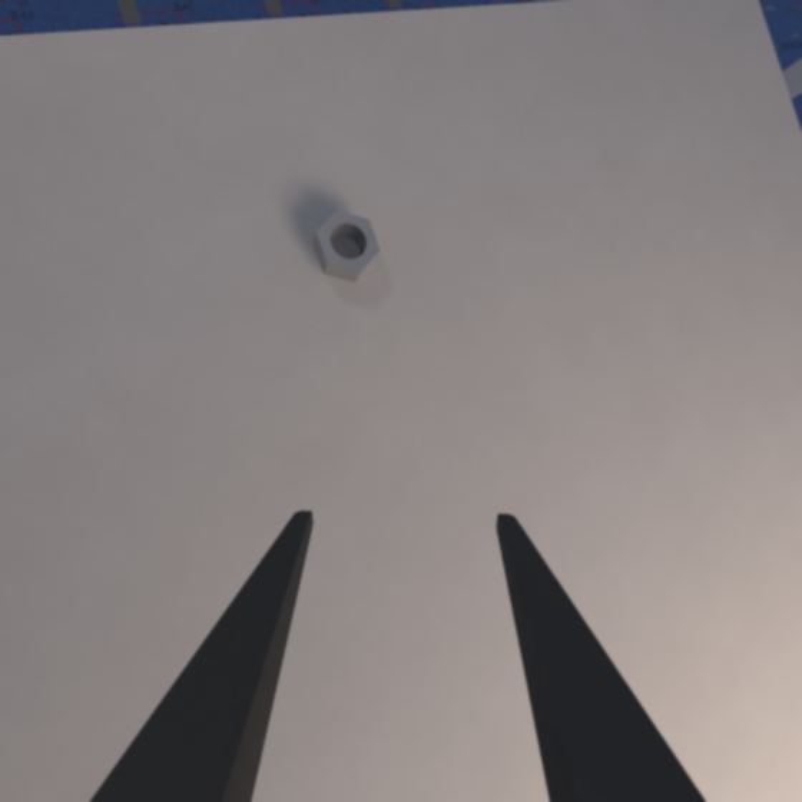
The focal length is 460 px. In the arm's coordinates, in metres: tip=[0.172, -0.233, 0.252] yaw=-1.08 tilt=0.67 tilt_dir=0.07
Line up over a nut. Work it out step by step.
Nut: at (353, 232)
Spot straight below the gripper: (323, 476)
Error right in the picture ≈ 0.014 m
Error up in the picture ≈ 0.170 m
Picture right, in the arm's axes = (cos(yaw), sin(yaw)) = (cos(-1.08), sin(-1.08)) = (0.471, -0.882)
Picture up, in the arm's axes = (-sin(yaw), cos(yaw)) = (0.882, 0.471)
Move = error right × picture right + error up × picture up = 0.014 × (0.471, -0.882) + 0.170 × (0.882, 0.471) = (0.157, 0.068) m
New position = tip + move = (0.172, -0.233) + (0.157, 0.068) = (0.329, -0.165) m
Distance to move = √(0.157² + 0.068²) = 0.171 m
Already lined up (within 0.02 m)? 0.171 ≥ 0.02, so no
